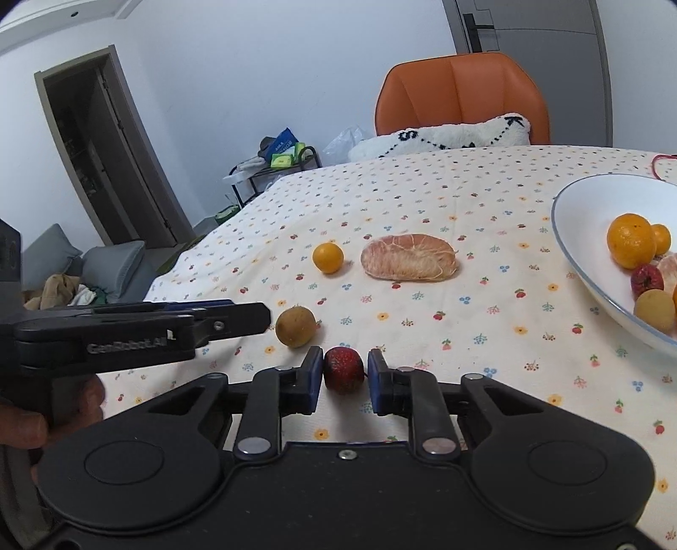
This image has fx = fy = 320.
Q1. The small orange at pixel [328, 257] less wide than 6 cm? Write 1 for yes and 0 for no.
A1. 1

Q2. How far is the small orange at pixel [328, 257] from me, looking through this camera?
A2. I'd estimate 25.2 cm.

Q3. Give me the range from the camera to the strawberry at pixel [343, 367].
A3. Somewhere near 12.9 cm.

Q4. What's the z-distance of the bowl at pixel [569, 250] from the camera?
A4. I'd estimate 14.9 cm.

